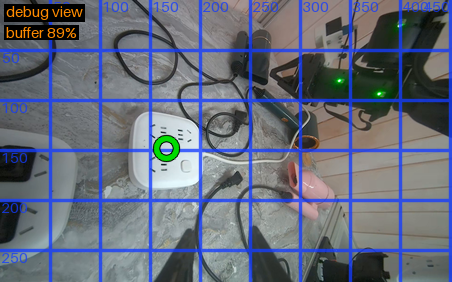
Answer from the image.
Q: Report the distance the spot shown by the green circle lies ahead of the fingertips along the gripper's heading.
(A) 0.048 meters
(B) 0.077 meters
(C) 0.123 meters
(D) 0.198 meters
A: C
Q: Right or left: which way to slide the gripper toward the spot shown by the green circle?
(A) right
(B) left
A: B
